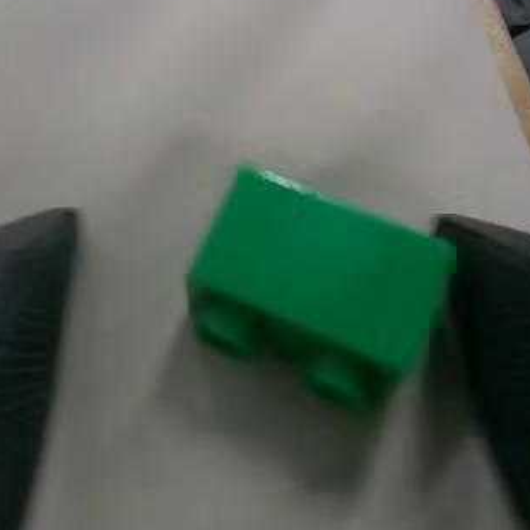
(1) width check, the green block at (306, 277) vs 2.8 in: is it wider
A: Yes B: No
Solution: B
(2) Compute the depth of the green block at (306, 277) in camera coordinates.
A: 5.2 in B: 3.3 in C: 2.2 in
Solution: B
